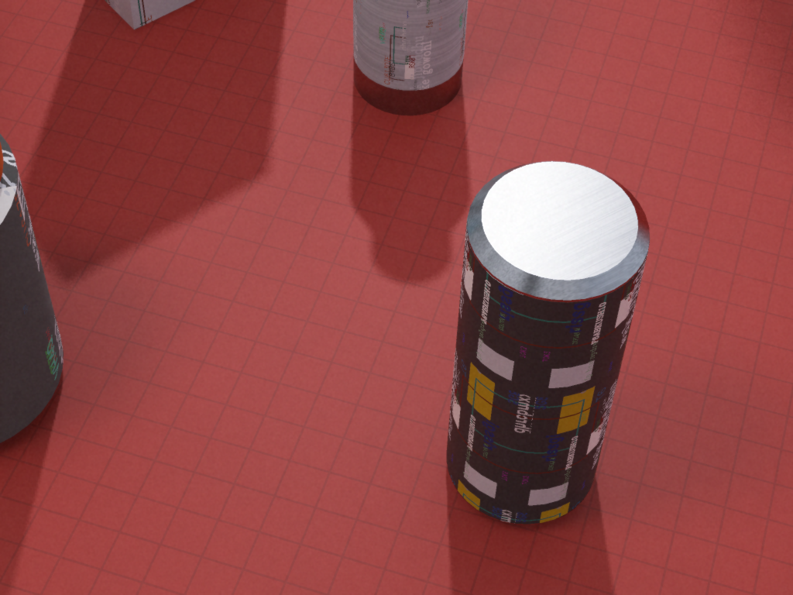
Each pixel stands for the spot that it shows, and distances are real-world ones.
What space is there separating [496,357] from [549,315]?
0.103ft

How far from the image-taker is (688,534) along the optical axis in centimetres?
52.7

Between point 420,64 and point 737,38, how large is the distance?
0.512 feet

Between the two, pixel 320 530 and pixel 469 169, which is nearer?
pixel 320 530

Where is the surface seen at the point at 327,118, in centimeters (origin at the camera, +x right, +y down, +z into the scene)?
(-3.0, -7.6, 64.8)

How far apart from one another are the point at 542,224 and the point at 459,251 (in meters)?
0.17

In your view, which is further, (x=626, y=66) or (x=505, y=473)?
(x=626, y=66)

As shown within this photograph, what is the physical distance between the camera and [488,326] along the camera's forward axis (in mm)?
448

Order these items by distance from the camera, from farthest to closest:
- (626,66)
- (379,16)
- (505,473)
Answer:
(626,66) → (379,16) → (505,473)

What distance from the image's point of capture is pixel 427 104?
25.46 inches

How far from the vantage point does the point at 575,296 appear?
0.42 metres

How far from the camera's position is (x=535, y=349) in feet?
1.46

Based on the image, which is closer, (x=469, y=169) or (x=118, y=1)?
(x=469, y=169)

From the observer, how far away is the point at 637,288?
1.457 ft

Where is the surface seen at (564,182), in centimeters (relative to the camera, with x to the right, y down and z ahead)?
(4.9, -3.4, 44.7)

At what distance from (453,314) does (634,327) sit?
69 mm

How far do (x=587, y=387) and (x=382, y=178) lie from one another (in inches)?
7.54

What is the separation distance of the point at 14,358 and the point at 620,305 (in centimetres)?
20.9

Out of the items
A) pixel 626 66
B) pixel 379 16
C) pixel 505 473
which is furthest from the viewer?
pixel 626 66

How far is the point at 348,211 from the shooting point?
61.6 cm

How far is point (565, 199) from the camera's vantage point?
17.42 inches

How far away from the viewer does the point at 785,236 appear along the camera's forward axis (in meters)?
0.61

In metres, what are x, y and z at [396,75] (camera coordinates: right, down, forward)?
(0.000, -0.092, 0.632)
